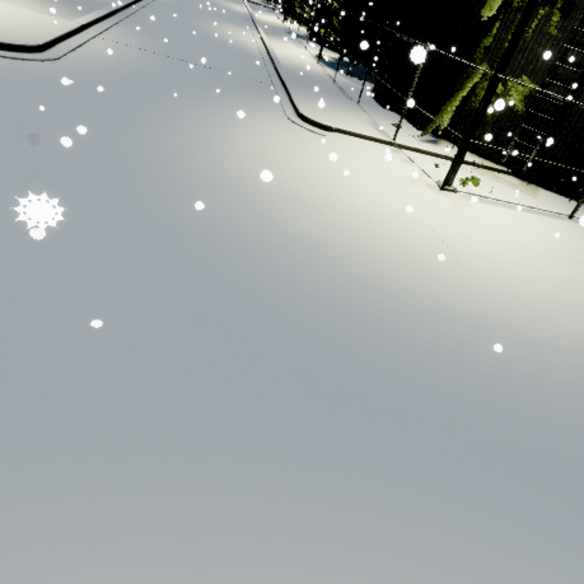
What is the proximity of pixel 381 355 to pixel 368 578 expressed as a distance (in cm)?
266

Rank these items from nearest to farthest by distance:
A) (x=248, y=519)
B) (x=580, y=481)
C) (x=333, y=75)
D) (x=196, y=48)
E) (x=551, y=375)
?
(x=248, y=519), (x=580, y=481), (x=551, y=375), (x=196, y=48), (x=333, y=75)

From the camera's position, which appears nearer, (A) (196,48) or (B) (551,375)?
(B) (551,375)

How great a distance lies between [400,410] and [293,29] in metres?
44.3

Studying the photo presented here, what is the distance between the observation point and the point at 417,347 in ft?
18.4

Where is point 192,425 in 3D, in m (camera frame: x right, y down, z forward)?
(-0.92, 1.27, 3.94)

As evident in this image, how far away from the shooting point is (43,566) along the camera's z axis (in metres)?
2.88

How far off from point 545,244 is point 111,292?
33.1 feet

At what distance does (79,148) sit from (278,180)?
383 centimetres

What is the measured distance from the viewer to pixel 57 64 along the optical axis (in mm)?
12148

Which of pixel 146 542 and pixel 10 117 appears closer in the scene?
pixel 146 542

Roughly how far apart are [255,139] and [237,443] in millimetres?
9209

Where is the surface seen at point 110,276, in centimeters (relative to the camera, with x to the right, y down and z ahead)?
(-226, -18, 543)

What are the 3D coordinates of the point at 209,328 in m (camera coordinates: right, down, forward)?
(-0.97, 0.45, 5.05)

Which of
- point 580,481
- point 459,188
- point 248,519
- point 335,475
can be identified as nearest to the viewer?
point 248,519

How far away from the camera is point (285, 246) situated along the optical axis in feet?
23.2

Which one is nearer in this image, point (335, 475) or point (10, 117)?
point (335, 475)

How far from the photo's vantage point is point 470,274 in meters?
7.85

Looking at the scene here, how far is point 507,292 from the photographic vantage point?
300 inches

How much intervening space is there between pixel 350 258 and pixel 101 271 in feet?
12.7

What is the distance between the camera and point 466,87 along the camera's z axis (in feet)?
48.1

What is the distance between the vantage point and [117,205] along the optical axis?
687 cm

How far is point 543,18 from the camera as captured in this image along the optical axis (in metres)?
13.0
